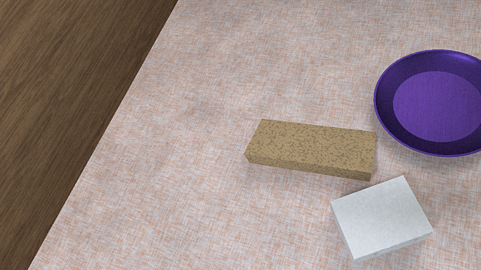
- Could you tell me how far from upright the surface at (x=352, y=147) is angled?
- 66 deg.
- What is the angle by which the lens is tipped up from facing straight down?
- 31 deg.
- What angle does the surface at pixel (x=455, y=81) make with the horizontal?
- 0 deg.
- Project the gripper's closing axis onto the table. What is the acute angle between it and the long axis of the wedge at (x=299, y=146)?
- 15 deg.
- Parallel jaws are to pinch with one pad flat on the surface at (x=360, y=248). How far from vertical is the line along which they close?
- 0 deg.
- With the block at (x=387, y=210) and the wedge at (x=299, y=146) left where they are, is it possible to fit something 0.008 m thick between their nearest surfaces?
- Yes.
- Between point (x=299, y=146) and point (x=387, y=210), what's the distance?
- 0.122 m.
